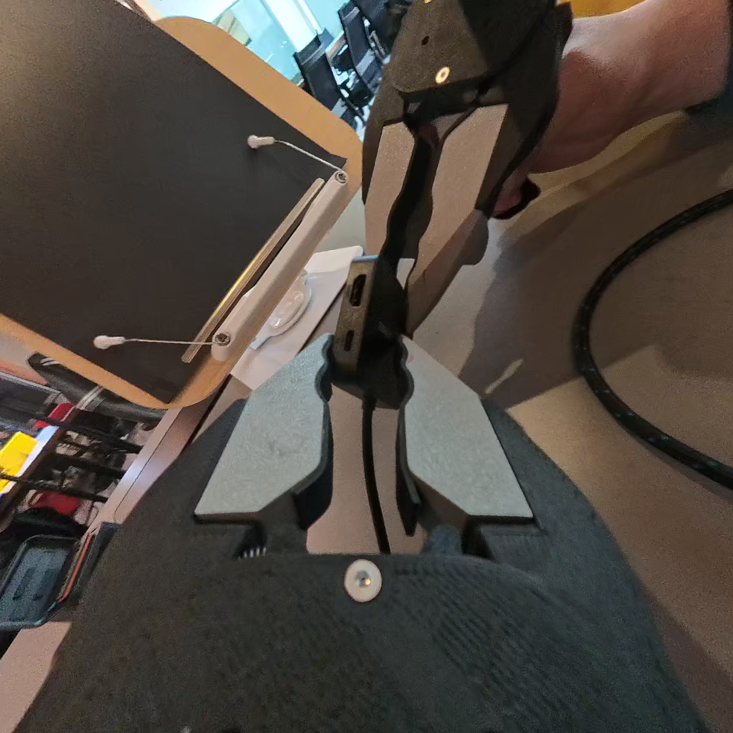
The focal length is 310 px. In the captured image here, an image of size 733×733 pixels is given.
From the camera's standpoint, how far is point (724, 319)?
0.441 feet

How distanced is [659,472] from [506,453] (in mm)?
95

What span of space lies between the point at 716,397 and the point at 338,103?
3.229 meters

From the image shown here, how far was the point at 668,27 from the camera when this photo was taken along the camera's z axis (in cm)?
15.6

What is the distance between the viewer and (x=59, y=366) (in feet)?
4.363

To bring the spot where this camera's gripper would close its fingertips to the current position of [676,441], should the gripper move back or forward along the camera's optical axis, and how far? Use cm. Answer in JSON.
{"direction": "back", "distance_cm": 3.8}

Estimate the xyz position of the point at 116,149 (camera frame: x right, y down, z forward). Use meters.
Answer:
(-0.216, -0.187, 0.266)

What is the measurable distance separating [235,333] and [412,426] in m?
0.208

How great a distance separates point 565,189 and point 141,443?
129.08 inches

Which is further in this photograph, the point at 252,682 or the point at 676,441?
the point at 676,441

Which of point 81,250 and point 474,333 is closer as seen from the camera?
point 474,333

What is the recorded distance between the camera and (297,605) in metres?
0.047

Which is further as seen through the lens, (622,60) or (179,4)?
(179,4)

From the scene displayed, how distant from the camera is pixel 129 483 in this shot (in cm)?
46.3

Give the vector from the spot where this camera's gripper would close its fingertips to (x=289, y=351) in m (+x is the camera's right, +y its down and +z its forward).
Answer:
(-0.092, -0.004, 0.215)

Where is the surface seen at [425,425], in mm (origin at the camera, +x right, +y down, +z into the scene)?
(16, 16, 84)

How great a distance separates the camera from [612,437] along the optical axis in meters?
0.137

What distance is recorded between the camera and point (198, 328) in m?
0.259

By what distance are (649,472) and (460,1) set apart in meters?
0.214

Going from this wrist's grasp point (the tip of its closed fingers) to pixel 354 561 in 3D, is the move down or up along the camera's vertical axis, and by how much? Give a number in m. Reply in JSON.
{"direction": "down", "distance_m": 0.048}

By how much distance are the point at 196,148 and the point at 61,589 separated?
0.421 m

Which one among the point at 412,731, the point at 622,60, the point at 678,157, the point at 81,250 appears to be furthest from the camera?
the point at 81,250

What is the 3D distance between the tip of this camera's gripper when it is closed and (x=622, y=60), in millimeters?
190

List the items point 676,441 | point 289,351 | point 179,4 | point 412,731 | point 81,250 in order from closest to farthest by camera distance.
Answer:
point 412,731, point 676,441, point 81,250, point 289,351, point 179,4

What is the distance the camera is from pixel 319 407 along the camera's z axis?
0.091 metres

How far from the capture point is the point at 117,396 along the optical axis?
1460mm

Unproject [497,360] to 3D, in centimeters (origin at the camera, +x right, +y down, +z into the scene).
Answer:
(8.2, -0.4, 19.3)
